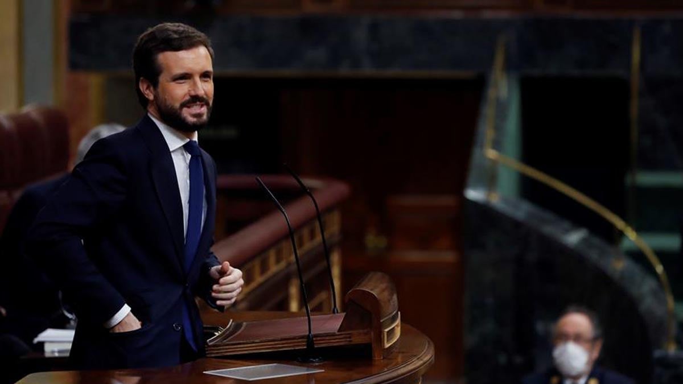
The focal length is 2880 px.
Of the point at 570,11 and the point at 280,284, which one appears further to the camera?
the point at 570,11

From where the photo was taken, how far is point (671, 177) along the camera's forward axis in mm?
18797

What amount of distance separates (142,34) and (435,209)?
16062 mm

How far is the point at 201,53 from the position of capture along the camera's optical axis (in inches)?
249

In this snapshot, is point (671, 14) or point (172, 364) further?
point (671, 14)

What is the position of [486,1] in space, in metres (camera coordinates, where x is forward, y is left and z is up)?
(19.50, -0.98, 1.29)

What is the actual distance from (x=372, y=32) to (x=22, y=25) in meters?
2.53

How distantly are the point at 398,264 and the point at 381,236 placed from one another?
0.36 metres

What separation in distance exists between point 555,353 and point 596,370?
11.2 inches

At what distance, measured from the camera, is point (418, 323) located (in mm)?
22219

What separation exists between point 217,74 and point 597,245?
17.2 feet

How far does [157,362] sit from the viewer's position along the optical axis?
627 centimetres

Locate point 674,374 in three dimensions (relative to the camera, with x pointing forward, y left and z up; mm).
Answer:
(13672, -1585, -866)

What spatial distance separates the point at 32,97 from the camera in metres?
20.1

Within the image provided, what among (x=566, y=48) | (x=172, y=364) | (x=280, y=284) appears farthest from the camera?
(x=566, y=48)

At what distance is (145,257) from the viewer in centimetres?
627

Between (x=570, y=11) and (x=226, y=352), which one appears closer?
(x=226, y=352)

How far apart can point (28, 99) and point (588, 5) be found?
396 centimetres

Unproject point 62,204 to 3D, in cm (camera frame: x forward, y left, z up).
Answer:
(614, 60, -3)

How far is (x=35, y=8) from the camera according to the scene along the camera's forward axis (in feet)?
65.7

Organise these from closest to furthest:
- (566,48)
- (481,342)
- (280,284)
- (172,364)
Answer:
1. (172,364)
2. (280,284)
3. (481,342)
4. (566,48)

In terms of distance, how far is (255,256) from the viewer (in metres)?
10.4

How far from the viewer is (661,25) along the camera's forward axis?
19.1 m
